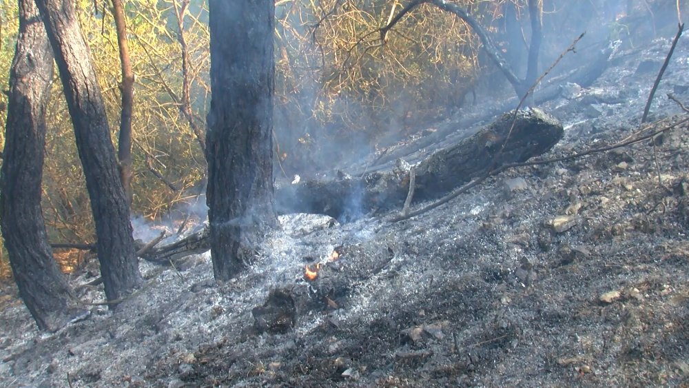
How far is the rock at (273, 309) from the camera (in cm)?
306.2
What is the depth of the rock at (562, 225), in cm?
327.3
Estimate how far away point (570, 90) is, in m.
8.250
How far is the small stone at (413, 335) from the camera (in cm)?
254.9
